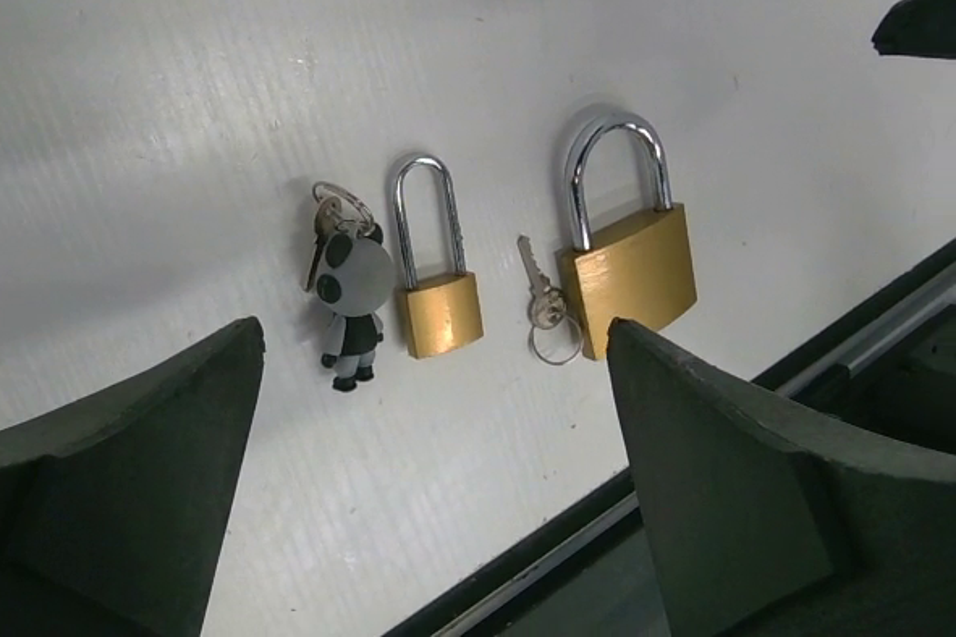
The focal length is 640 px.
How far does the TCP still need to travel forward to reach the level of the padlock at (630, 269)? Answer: That'd be 86 mm.
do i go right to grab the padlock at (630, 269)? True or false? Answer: True
